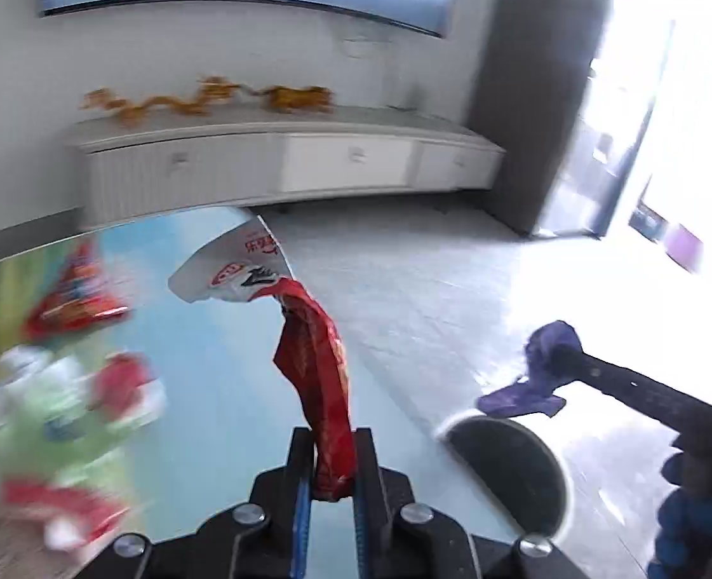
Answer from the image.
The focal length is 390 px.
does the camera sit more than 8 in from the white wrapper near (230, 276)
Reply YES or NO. NO.
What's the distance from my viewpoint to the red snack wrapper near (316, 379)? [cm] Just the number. 11.4
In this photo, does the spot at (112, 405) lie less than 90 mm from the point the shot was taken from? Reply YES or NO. NO.
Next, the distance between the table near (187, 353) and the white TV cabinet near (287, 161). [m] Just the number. 1.097
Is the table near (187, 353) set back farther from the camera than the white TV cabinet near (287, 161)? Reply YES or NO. NO.
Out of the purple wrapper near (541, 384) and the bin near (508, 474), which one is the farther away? bin
